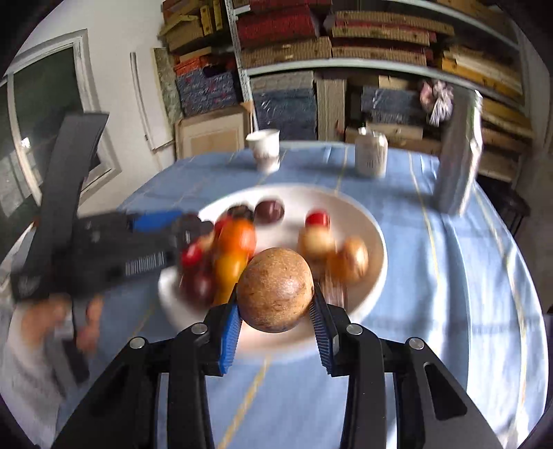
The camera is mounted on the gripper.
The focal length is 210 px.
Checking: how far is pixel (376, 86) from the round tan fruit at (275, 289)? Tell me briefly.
Roughly 49.9 inches.
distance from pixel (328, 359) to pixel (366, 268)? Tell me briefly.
Roughly 5.4 inches in a straight line.
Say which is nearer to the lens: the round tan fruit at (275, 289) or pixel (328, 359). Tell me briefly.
Pixel (328, 359) is closer to the camera.
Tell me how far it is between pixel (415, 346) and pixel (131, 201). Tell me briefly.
I'd say 24.1 inches.
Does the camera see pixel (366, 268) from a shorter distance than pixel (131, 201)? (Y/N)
Y.
